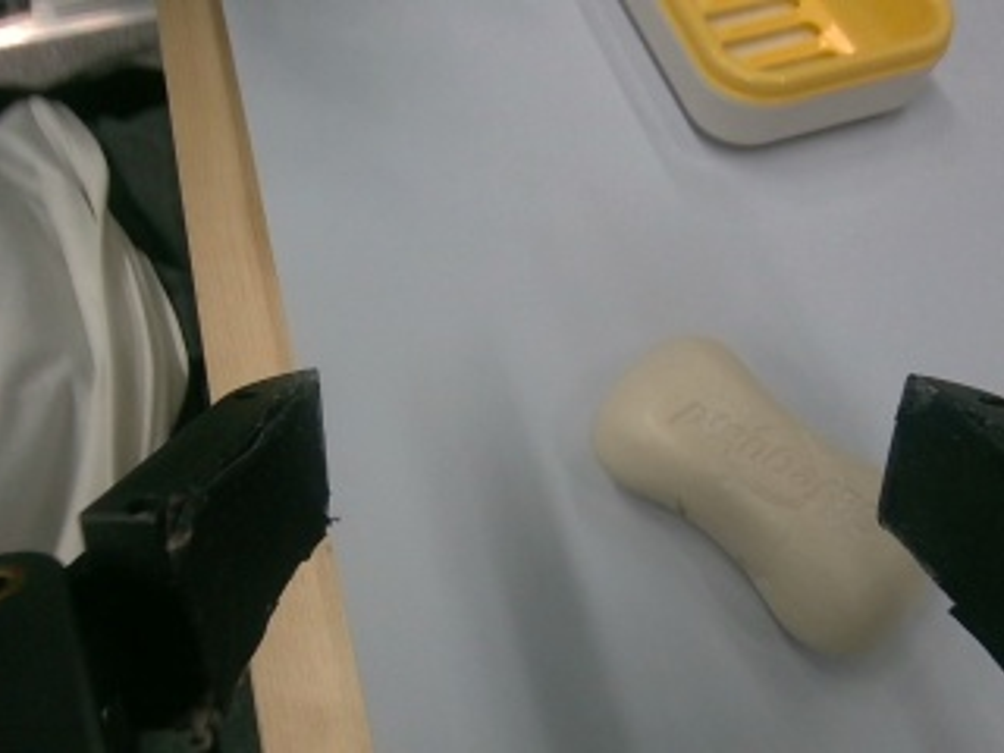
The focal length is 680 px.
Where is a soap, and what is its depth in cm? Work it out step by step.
Location: (757, 484)
Edge pixels: (627, 372), (906, 616)
Size in the image = √((906 − 627)² + (616 − 372)²) = 371 px
Physical size ≈ 9.1 cm
Distance from the camera = focal length × physical size ÷ size in the image = 680 × 9.1 ÷ 371 = 16.7 cm
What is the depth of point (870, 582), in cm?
16.0
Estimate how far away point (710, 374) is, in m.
0.185
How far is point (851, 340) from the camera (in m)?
0.221
